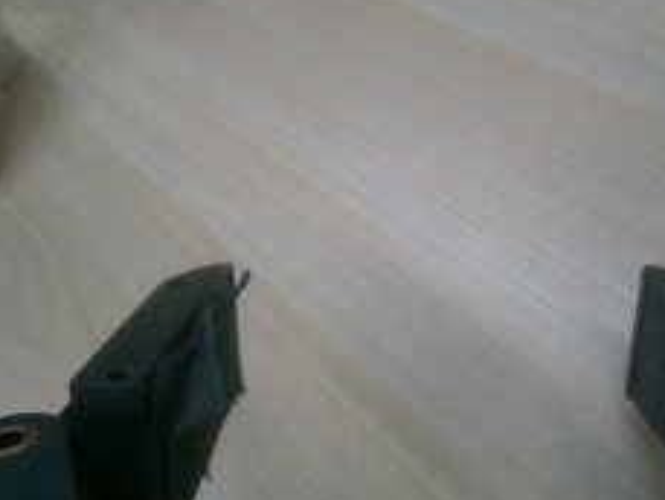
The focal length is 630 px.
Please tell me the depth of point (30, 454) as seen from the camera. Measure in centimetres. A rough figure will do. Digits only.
6
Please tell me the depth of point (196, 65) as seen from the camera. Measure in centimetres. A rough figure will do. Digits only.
20
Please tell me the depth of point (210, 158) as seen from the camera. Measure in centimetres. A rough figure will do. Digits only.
18
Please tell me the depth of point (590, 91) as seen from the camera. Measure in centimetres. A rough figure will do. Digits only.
14
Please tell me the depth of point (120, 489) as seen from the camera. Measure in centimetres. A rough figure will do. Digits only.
7
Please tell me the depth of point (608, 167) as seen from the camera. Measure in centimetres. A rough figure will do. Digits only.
13
